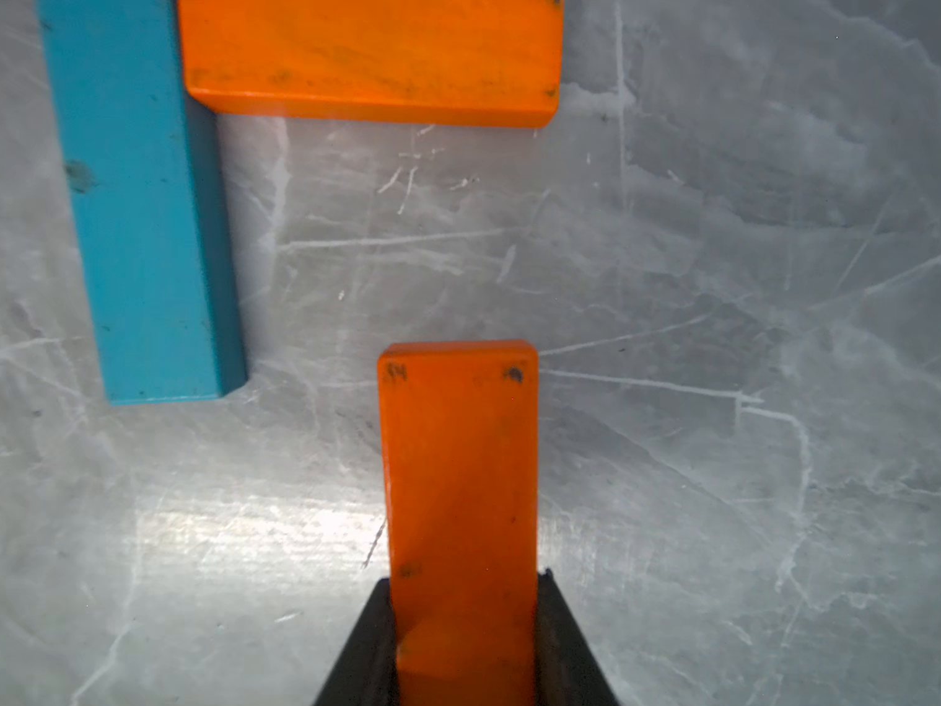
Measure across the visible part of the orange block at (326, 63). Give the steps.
Actual size ≈ 9.1 cm
Opposite edges: (184, 63), (560, 63)
Size in the image = 560 - 184 = 376 px
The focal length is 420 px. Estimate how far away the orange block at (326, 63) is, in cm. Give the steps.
Distance from the camera = focal length * actual size / size in the image = 420 * 9.1 / 376 = 10.2 cm
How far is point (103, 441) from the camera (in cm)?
12.4
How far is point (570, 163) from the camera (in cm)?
12.1
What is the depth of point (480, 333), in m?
0.127
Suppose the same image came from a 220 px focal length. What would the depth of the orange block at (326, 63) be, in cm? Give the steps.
Distance from the camera = focal length * actual size / size in the image = 220 * 9.1 / 376 = 5.3 cm
